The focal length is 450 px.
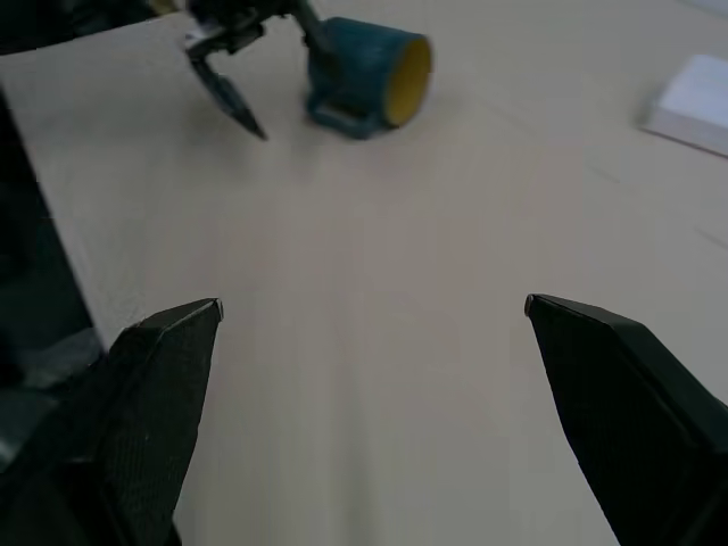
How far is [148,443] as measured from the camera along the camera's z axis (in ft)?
0.214

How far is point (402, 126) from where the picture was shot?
16.08 inches

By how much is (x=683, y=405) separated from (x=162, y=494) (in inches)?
3.02

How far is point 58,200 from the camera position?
0.357 m

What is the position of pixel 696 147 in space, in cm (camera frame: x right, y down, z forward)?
(29.7, -11.0, 38.9)

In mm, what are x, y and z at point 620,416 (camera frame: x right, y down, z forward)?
(40, 22, 69)

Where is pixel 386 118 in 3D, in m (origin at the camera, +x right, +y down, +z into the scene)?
(0.023, -0.128, 0.373)

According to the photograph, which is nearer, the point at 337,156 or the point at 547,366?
the point at 547,366

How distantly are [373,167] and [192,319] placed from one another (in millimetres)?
308

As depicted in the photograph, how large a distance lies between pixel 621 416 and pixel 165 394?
2.82 inches

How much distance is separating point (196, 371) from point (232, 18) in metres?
0.295

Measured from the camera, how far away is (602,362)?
0.073 metres

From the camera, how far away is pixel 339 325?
281mm

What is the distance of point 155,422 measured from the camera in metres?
0.068

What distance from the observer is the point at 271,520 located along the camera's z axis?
0.217m

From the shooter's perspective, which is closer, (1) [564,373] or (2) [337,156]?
(1) [564,373]

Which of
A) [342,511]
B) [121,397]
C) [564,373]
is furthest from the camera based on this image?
[342,511]

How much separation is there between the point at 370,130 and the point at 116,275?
0.227 m

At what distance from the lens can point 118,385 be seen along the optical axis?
62 mm

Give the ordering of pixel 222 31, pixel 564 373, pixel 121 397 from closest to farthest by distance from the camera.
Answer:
1. pixel 121 397
2. pixel 564 373
3. pixel 222 31

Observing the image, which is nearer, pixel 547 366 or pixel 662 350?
pixel 662 350

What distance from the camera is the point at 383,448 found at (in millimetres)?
238

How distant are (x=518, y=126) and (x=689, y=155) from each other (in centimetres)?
14.6
